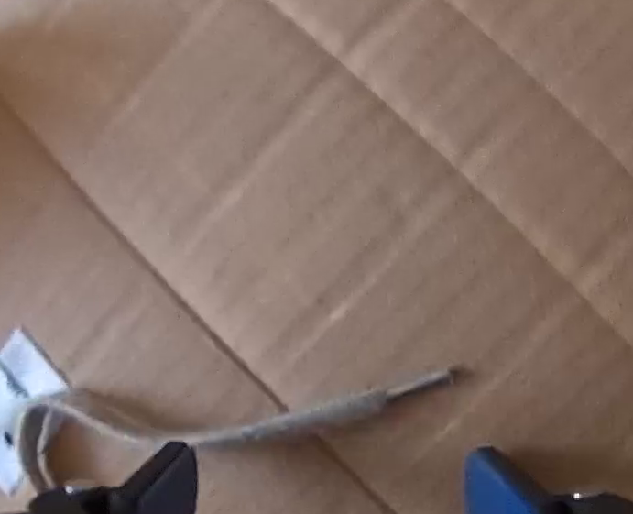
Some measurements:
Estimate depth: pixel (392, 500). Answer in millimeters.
Its depth is about 165 millimeters.
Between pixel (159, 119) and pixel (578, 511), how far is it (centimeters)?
My estimate is 13.8 centimeters.
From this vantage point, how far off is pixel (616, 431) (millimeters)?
I'd say 153 millimeters.
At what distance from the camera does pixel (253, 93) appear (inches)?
I'd estimate 6.7 inches.
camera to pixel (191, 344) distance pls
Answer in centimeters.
Somewhere near 17.5 centimeters.
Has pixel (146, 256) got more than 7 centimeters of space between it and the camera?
Yes
